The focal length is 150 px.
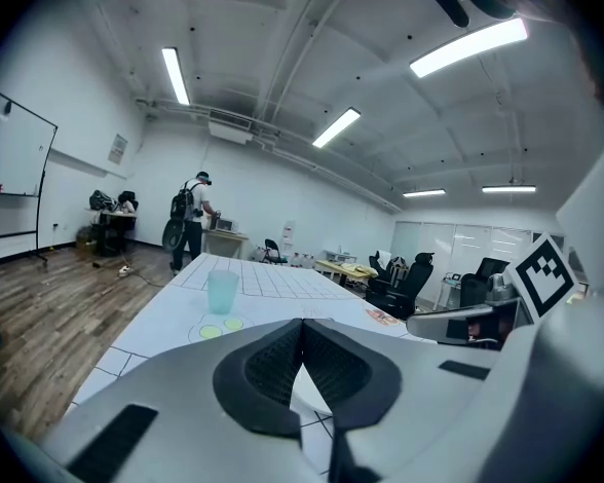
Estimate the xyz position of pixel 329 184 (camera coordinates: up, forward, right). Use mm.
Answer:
(1728, 4501, 823)

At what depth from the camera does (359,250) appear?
5036 millimetres

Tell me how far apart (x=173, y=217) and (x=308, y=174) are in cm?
353.6

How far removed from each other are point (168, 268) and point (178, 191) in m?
1.937

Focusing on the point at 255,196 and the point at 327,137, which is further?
the point at 255,196

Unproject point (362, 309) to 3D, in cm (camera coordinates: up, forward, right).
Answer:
(-28.0, 58.2, 24.6)

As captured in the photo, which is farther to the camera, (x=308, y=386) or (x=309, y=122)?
(x=309, y=122)

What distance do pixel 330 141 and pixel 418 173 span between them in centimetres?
286.4

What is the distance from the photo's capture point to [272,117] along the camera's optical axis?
9.845 ft

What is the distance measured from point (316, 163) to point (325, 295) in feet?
12.531

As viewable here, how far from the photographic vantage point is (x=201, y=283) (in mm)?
481

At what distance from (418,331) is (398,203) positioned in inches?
251.04

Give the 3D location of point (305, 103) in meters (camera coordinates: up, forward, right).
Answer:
(2.909, 2.631, 0.081)

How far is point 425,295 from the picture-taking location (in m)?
3.724

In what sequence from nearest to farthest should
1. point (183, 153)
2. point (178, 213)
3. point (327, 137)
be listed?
point (178, 213) < point (327, 137) < point (183, 153)

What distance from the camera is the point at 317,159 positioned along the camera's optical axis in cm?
393.6

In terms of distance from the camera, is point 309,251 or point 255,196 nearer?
point 255,196

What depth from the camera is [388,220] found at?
5.560 metres

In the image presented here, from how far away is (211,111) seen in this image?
234.0 centimetres

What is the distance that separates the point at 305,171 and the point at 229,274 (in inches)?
171.23

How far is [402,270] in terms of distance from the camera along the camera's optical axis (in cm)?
424.0

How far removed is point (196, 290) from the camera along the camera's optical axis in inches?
16.55

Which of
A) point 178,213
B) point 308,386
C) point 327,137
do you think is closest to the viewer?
point 308,386
